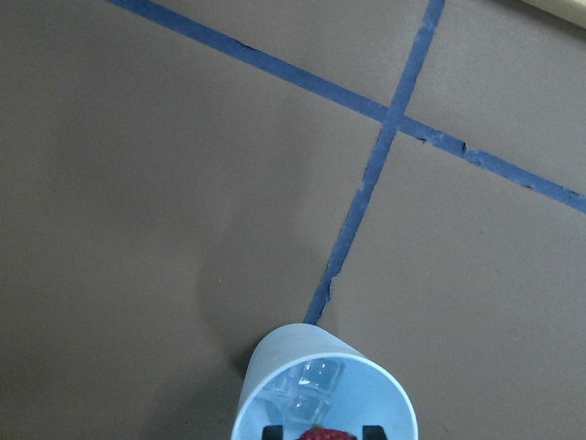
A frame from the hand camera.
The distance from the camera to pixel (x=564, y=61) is 26.8cm.
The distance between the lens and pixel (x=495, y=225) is 26.7cm.
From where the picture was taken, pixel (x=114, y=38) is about 23.4cm away.
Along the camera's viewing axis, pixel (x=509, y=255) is 26.9cm out.
